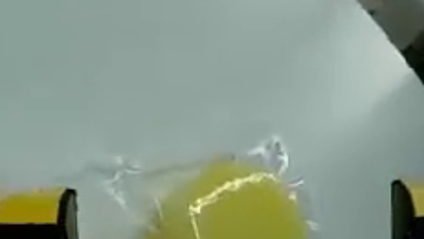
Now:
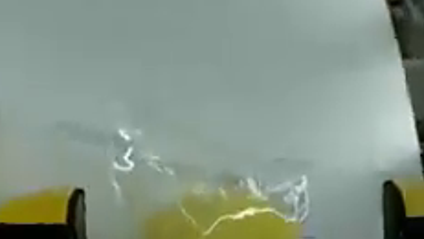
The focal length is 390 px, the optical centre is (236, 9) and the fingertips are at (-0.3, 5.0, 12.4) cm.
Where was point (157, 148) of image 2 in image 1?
[143, 159]
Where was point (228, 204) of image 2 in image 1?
[212, 179]
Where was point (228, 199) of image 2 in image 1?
[211, 174]
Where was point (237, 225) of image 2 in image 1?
[226, 195]
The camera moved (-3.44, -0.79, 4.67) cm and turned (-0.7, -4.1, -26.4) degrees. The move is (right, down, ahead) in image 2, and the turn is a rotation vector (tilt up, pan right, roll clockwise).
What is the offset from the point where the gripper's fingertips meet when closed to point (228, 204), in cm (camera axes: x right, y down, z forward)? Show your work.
Same point in image 1: (212, 179)
Lens distortion: too large to triangulate
Depth by eye: about 15.1 cm
Right of the camera: about -0.3 cm
Down from the camera: about 8.3 cm
Offset = (right, down, depth) - fingertips = (-0.3, 8.3, 15.1) - (-0.3, 5.0, 12.4) = (0.0, 3.3, 2.7) cm
Between the fingers? no
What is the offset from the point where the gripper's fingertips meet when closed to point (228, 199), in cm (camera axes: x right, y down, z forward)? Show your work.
Same point in image 1: (211, 174)
Lens distortion: too large to triangulate
Depth by eye: about 15.5 cm
Right of the camera: about -0.3 cm
Down from the camera: about 8.2 cm
Offset = (right, down, depth) - fingertips = (-0.3, 8.2, 15.5) - (-0.3, 5.0, 12.4) = (0.0, 3.2, 3.1) cm
Between the fingers? no
